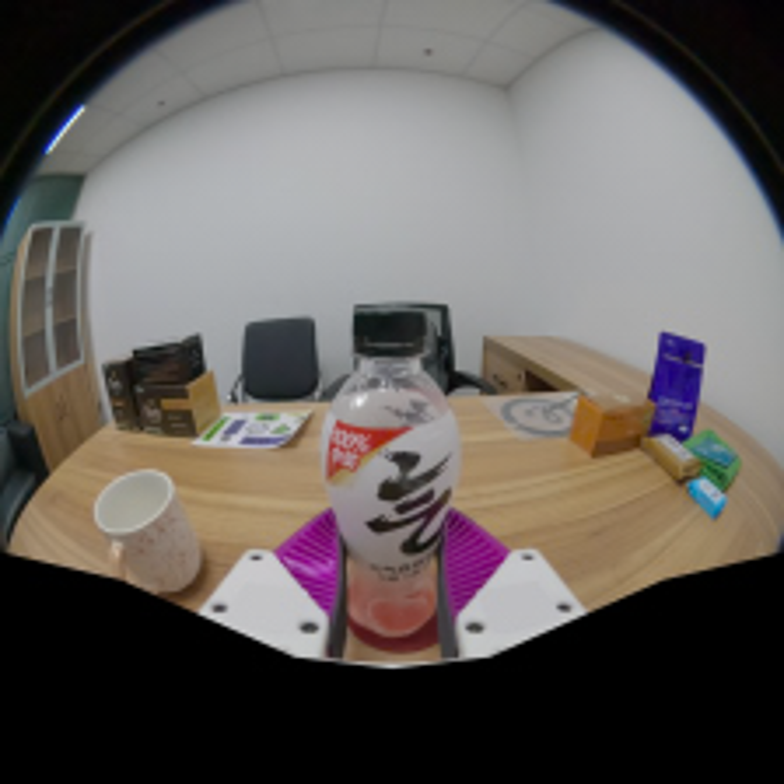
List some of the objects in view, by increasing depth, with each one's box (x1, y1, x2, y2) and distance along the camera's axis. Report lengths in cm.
orange-brown box: [570, 396, 654, 458]; 36.0 cm
black and brown box: [133, 332, 206, 385]; 40.5 cm
black and brown box: [136, 371, 220, 438]; 42.7 cm
wooden cabinet: [483, 336, 581, 396]; 104.7 cm
black office chair: [322, 301, 497, 399]; 121.6 cm
black office chair: [228, 318, 322, 402]; 135.1 cm

